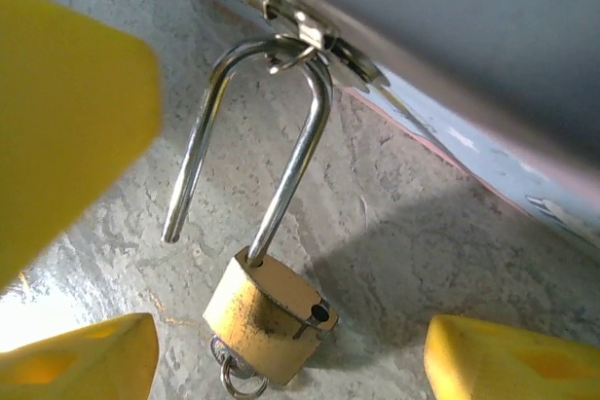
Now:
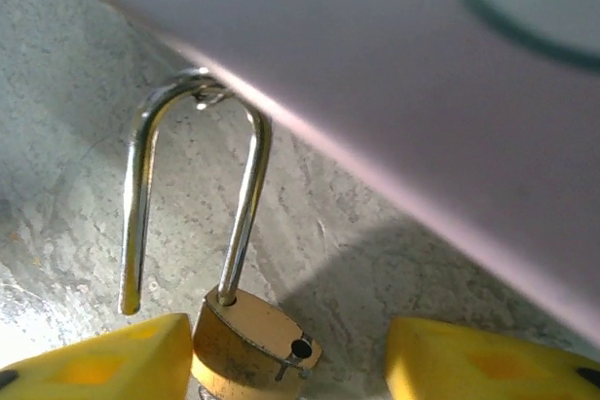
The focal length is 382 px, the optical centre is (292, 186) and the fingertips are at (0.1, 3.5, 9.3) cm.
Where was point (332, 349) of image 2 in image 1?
[365, 322]
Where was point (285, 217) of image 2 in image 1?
[329, 193]
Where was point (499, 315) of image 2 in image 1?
[536, 298]
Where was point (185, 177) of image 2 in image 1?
[236, 151]
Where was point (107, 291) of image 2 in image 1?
[153, 255]
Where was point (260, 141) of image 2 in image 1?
[322, 102]
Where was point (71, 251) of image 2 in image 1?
[123, 216]
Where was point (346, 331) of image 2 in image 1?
[381, 305]
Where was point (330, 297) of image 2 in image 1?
[367, 271]
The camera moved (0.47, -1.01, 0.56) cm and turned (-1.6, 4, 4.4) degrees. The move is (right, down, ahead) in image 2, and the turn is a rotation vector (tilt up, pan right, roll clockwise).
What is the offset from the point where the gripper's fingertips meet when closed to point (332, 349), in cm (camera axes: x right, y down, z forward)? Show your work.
Same point in image 1: (365, 322)
Lens distortion: small
With the camera's turn undone = (365, 322) rotated by (1.6, -4, -4.4) degrees = (347, 304)
Disparity in y = 304 - 349 = -45 px
Pixels from centre = 304 - 186 = 118 px
Depth = (focal length × move down - pixels from centre × move ahead) / disparity = (382 × (-1.01) - 118 × 0.56) / (-45) = (-385.82 - 66.08) / (-45) = -451.9 / (-45) = 10.0 cm
Right of the camera = (x - centre x) × depth / focal length = (332 - 292) × 10.0 / 382 = 1.0 cm
Down from the camera = (y - centre y) × depth / focal length = (349 - 186) × 10.0 / 382 = 4.3 cm
Offset = (right, down, depth) - fingertips = (1.0, 4.3, 10.0) - (0.1, 3.5, 9.3) = (0.9, 0.8, 0.7) cm
If I closed now, would that point be between the fingertips? maybe
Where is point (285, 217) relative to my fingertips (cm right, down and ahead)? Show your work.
Same point in image 1: (329, 193)
Lens distortion: small
With the camera's turn undone = (329, 193) rotated by (1.6, -4, -4.4) degrees = (302, 181)
Disparity in y = 181 - 217 = -36 px
Pixels from centre = 181 - 186 = -5 px
Depth = (focal length × move down - pixels from centre × move ahead) / disparity = (382 × (-1.01) - (-5) × 0.56) / (-36) = (-385.82 - (-2.8)) / (-36) = -383.02 / (-36) = 10.6 cm
Right of the camera = (x - centre x) × depth / focal length = (285 - 292) × 10.6 / 382 = -0.2 cm
Down from the camera = (y - centre y) × depth / focal length = (217 - 186) × 10.6 / 382 = 0.9 cm
Offset = (right, down, depth) - fingertips = (-0.2, 0.9, 10.6) - (0.1, 3.5, 9.3) = (-0.3, -2.6, 1.3) cm
If I closed now, would that point be between the fingertips? no
